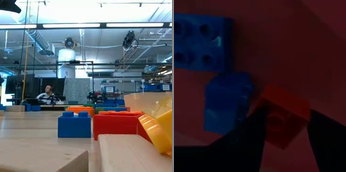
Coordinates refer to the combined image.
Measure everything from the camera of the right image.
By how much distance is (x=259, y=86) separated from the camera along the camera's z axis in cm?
12.0

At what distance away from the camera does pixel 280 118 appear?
0.319 feet

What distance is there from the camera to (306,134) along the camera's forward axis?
0.432 feet

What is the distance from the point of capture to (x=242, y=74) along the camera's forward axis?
11.4cm

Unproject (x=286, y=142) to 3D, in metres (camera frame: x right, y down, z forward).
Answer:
(0.018, 0.038, 0.102)

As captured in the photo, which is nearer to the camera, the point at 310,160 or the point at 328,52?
the point at 328,52

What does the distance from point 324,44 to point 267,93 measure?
0.051 metres

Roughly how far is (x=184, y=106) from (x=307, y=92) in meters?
0.101

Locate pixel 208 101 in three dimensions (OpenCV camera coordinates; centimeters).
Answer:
(-3.1, 1.0, 9.8)

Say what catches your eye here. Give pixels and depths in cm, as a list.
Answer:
- small blue block [226, 107]: 9.6 cm
- square four-stud blue block [198, 42]: 9.0 cm
- small red block [280, 119]: 9.7 cm

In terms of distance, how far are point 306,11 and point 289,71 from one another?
41 millimetres

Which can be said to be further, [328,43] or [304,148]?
[304,148]

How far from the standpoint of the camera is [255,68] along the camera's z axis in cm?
11.5

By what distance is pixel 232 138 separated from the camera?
0.212 ft

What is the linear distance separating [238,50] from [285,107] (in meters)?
0.052

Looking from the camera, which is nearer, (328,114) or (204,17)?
(204,17)

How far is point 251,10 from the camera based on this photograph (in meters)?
0.101

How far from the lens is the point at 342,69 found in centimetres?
10.7
